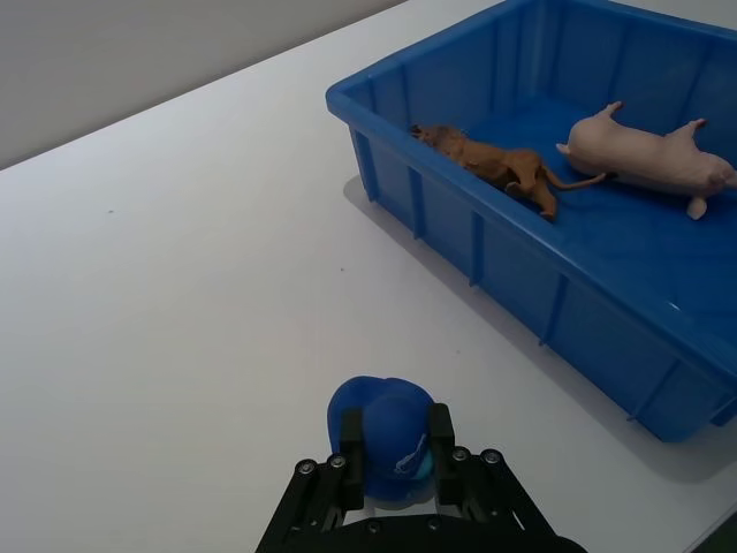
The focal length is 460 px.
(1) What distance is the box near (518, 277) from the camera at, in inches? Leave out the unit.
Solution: 7.6
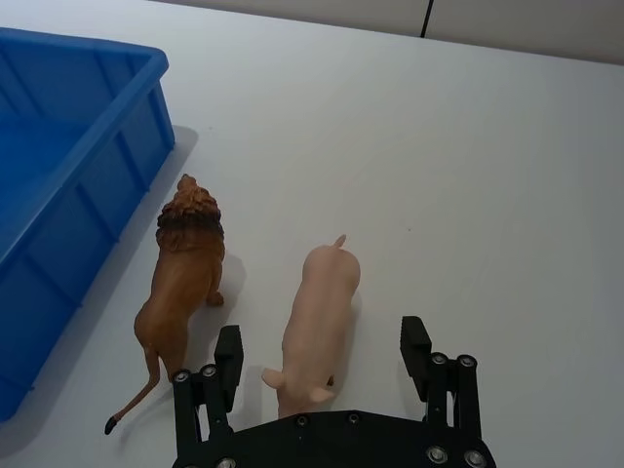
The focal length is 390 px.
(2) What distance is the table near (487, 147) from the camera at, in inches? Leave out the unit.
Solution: 12.8
